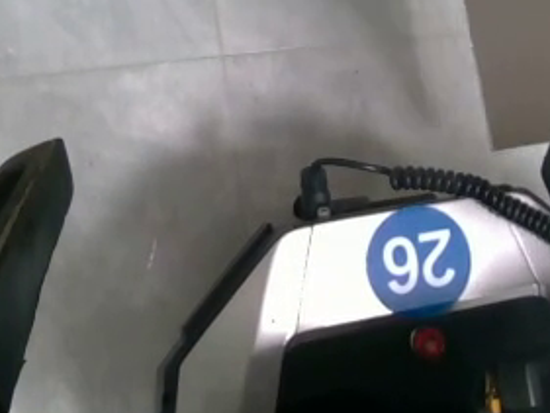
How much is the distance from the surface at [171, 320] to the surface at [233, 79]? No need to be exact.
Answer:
291 millimeters
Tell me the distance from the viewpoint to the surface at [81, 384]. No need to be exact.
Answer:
728 millimeters
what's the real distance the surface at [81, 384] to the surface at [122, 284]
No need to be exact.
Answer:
123 millimeters
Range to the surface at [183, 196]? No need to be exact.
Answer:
741 millimeters
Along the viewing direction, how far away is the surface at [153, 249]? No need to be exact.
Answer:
736 millimeters
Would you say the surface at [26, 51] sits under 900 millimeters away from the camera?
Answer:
Yes
